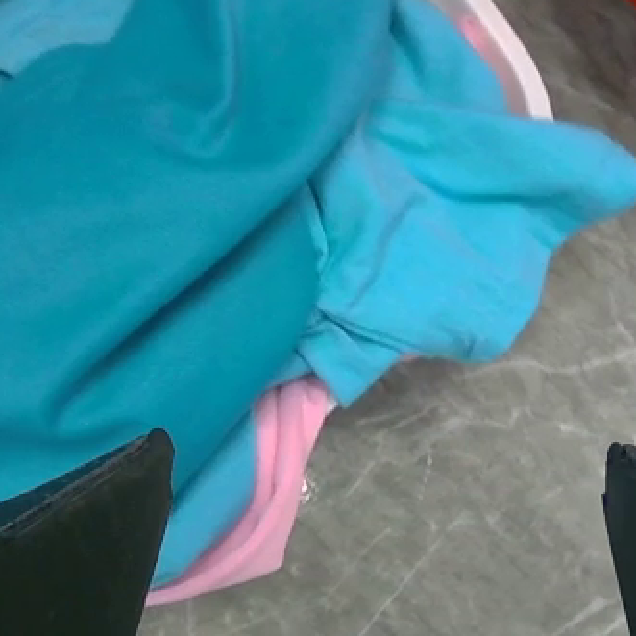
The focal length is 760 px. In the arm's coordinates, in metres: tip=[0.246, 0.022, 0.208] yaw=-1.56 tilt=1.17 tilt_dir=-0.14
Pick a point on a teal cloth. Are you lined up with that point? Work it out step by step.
Teal cloth: at (62, 266)
Where the gripper would land, going straight down: (292, 497)
Error right in the picture ≈ -0.070 m
Error up in the picture ≈ 0.053 m
Picture right, in the arm's axes = (cos(yaw), sin(yaw)) = (cos(-1.56), sin(-1.56)) = (0.011, -1.000)
Picture up, in the arm's axes = (-sin(yaw), cos(yaw)) = (1.000, 0.011)
Move = error right × picture right + error up × picture up = -0.070 × (0.011, -1.000) + 0.053 × (1.000, 0.011) = (0.052, 0.071) m
Target = tip + move = (0.246, 0.022) + (0.052, 0.071) = (0.298, 0.093) m
Distance to move = √(0.052² + 0.071²) = 0.088 m
Lined up (within 0.02 m)? 0.088 ≥ 0.02, so no
